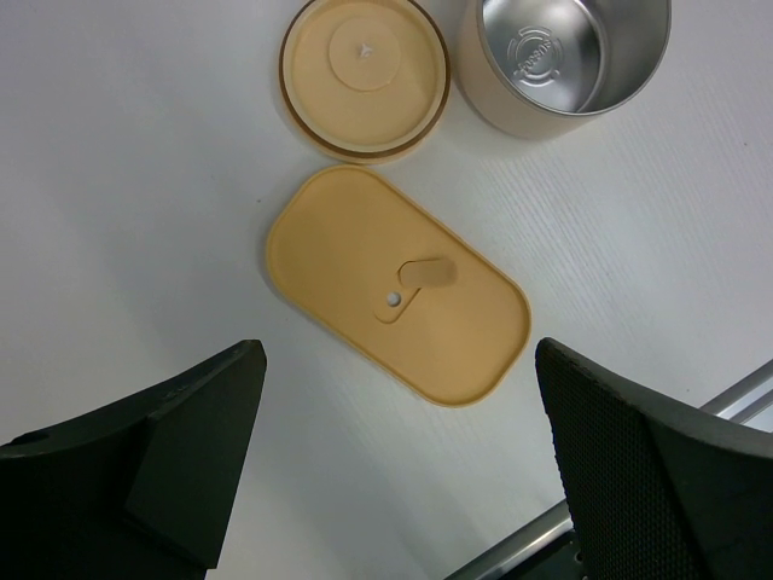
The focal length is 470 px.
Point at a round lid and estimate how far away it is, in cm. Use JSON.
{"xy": [364, 63], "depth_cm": 30.6}
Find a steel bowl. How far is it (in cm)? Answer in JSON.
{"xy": [546, 65], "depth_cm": 32.6}
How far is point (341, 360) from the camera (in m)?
0.325
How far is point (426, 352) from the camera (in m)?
0.327
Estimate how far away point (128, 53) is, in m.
0.299
